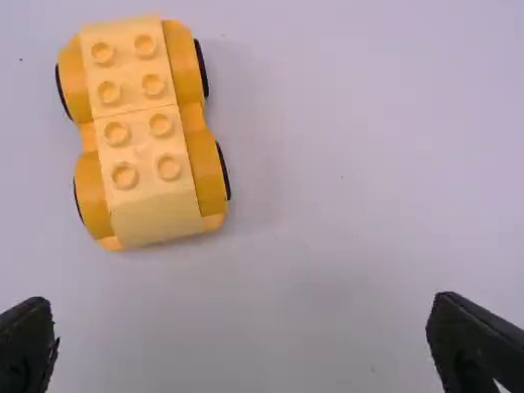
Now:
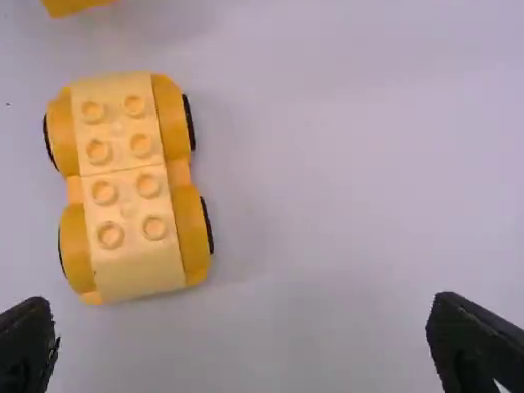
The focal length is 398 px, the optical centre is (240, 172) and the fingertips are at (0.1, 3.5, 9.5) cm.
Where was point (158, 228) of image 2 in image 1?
[172, 168]
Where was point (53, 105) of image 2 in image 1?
[63, 53]
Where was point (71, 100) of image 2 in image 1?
[81, 43]
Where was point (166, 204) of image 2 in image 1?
[180, 144]
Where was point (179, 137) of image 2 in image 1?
[191, 81]
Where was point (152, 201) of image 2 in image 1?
[165, 141]
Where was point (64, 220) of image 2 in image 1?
[79, 168]
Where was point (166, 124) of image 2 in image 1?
[177, 67]
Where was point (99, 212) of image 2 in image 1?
[113, 153]
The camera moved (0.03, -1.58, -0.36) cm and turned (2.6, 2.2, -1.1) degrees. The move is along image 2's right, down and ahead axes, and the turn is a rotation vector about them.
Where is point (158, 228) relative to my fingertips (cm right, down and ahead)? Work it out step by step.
In image 1: (172, 168)
Lens distortion: small
Corrected for the turn = (172, 168) rotated by (-2.6, -2.2, 1.1) degrees = (156, 185)
Shift in y = 185 - 228 = -43 px
Pixels from centre = 185 - 172 = 13 px
Depth = (focal length * move down - pixels from centre * move ahead) / shift = (398 * (-1.58) - 13 * (-0.36)) / (-43) = (-628.84 - (-4.68)) / (-43) = -624.16 / (-43) = 14.5 cm
Right of the camera = (x - centre x) * depth / focal length = (158 - 240) * 14.5 / 398 = -3.0 cm
Down from the camera = (y - centre y) * depth / focal length = (228 - 172) * 14.5 / 398 = 2.0 cm
Offset = (right, down, depth) - fingertips = (-3.0, 2.0, 14.5) - (0.1, 3.5, 9.5) = (-3.1, -1.5, 5.0) cm
Would the fingertips close on that exact spot? no
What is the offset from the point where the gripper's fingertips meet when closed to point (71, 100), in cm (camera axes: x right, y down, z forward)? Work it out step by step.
In image 1: (81, 43)
Lens distortion: small
Corrected for the turn = (81, 43) rotated by (-2.6, -2.2, 1.1) degrees = (68, 58)
Shift in y = 58 - 100 = -42 px
Pixels from centre = 58 - 172 = -114 px
Depth = (focal length * move down - pixels from centre * move ahead) / shift = (398 * (-1.58) - (-114) * (-0.36)) / (-42) = (-628.84 - 41.04) / (-42) = -669.88 / (-42) = 15.9 cm
Right of the camera = (x - centre x) * depth / focal length = (71 - 240) * 15.9 / 398 = -6.8 cm
Down from the camera = (y - centre y) * depth / focal length = (100 - 172) * 15.9 / 398 = -2.9 cm
Offset = (right, down, depth) - fingertips = (-6.8, -2.9, 15.9) - (0.1, 3.5, 9.5) = (-6.9, -6.4, 6.4) cm
Would the fingertips close on that exact spot? no
